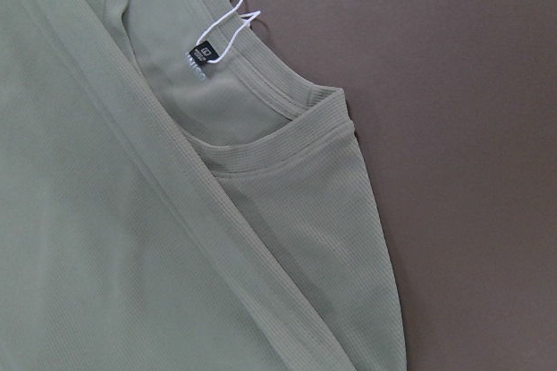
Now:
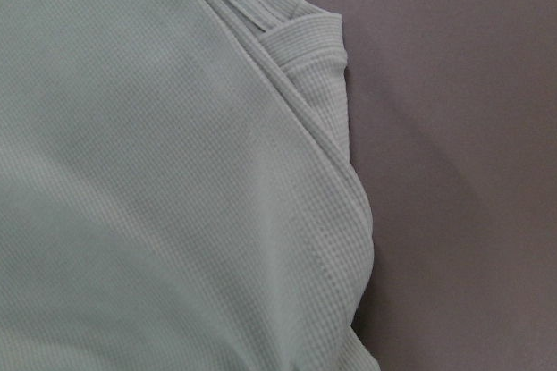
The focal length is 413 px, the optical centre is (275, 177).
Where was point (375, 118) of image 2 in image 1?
[404, 192]
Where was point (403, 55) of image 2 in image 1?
[424, 143]
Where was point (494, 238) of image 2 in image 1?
[503, 285]
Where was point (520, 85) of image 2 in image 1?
[521, 164]
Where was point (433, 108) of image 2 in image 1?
[449, 184]
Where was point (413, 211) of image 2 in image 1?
[436, 264]
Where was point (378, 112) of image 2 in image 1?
[406, 187]
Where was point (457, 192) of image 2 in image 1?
[471, 249]
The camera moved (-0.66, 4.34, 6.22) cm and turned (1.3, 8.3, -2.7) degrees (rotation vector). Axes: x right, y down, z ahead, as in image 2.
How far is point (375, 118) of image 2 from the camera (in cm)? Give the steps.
Match in image 1: (404, 192)
Lens distortion: small
Corrected for the turn = (404, 192) rotated by (-1.3, -8.3, 2.7) degrees = (340, 205)
Disparity in y = 205 - 118 = 87 px
Pixels from centre = 205 - 177 = 28 px
Depth = (focal length * move down - pixels from centre * move ahead) / disparity = (413 * 4.34 - 28 * 6.22) / 87 = (1792.42 - 174.16) / 87 = 1618.26 / 87 = 18.6 cm
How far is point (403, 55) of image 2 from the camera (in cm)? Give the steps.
Match in image 1: (424, 143)
Lens distortion: small
Corrected for the turn = (424, 143) rotated by (-1.3, -8.3, 2.7) degrees = (360, 159)
Disparity in y = 159 - 55 = 104 px
Pixels from centre = 159 - 177 = -18 px
Depth = (focal length * move down - pixels from centre * move ahead) / disparity = (413 * 4.34 - (-18) * 6.22) / 104 = (1792.42 - (-111.96)) / 104 = 1904.38 / 104 = 18.3 cm
